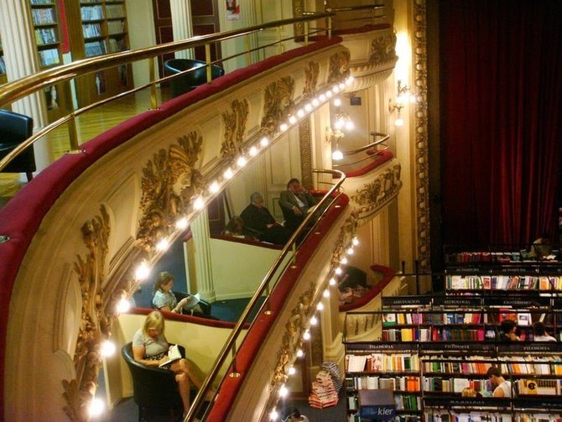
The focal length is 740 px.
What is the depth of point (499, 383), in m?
8.09
